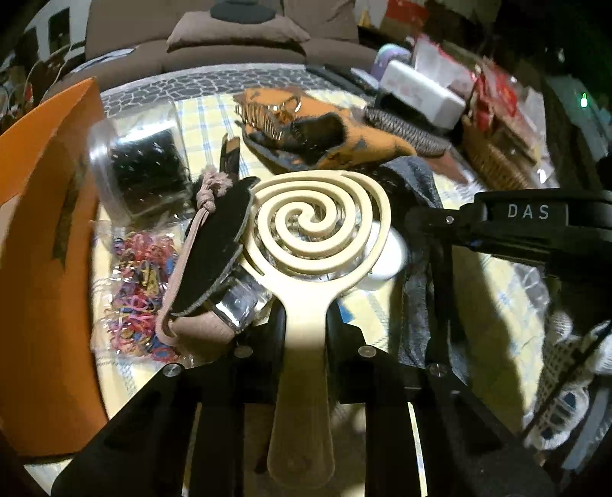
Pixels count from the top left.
**Question:** what is distance of point (186, 125) to the camera
**Answer:** 0.228 m

**Question:** Locate a cream spiral brush with one point.
**Answer:** (319, 225)

